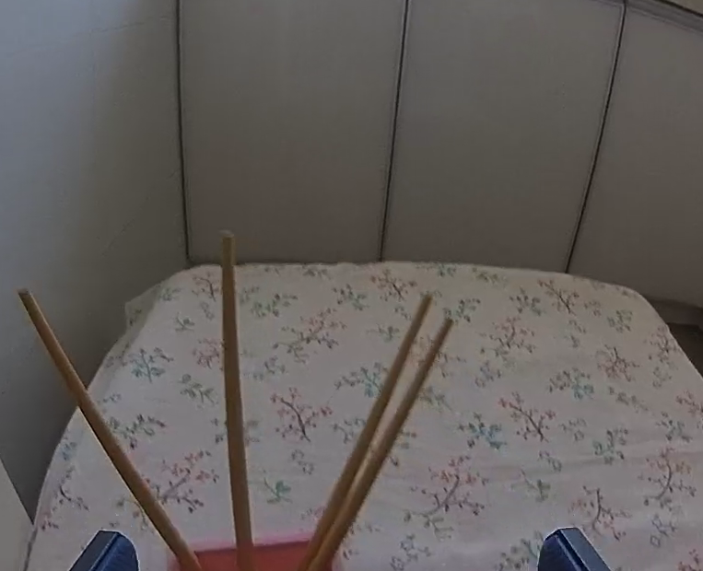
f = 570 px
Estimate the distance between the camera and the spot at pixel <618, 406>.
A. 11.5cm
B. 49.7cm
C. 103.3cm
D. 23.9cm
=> B
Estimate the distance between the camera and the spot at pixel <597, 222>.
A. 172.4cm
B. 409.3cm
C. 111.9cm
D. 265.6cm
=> C
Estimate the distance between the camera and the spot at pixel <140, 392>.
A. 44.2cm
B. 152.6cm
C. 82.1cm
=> A
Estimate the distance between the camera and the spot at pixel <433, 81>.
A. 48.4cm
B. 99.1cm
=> B
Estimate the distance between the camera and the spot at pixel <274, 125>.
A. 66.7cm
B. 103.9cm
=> B
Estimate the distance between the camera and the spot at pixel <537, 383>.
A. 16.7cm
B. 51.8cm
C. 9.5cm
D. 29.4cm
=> B
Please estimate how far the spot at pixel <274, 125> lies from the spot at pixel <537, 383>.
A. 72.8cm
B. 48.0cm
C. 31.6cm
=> A
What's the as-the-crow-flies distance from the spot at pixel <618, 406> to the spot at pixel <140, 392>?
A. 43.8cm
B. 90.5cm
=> A
